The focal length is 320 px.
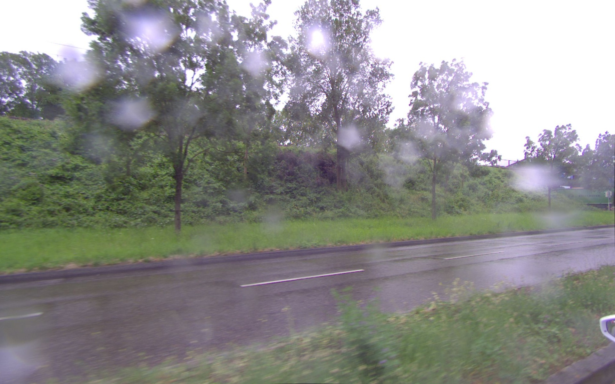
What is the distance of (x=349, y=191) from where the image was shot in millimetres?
22849

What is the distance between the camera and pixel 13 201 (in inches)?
493

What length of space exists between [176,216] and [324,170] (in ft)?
49.5

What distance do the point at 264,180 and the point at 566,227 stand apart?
62.2 feet

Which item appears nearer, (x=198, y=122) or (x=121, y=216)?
(x=198, y=122)

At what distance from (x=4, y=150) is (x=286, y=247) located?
16454mm

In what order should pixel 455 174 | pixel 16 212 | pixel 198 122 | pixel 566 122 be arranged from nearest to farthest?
pixel 198 122 < pixel 16 212 < pixel 566 122 < pixel 455 174

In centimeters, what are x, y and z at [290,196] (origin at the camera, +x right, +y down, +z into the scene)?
(-132, 10, 2109)

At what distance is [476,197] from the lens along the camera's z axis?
29199mm

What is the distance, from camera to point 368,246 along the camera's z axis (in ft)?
38.0

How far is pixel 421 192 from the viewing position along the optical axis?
2637 cm

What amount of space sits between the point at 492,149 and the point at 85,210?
20313 millimetres

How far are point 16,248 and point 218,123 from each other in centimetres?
614

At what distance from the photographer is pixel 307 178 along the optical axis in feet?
77.9

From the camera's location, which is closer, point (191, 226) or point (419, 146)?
point (191, 226)

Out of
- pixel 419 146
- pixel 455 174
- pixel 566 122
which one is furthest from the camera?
pixel 455 174

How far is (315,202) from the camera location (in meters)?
20.0

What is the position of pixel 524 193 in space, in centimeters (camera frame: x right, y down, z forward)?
(2411, -5, 3538)

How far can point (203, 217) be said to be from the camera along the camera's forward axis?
15282 mm

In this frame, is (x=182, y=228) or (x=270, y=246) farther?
(x=182, y=228)

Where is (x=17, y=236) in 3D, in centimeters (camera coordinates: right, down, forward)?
(-917, 127, 991)

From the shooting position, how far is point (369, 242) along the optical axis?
11660 millimetres

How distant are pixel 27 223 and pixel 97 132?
22.2ft
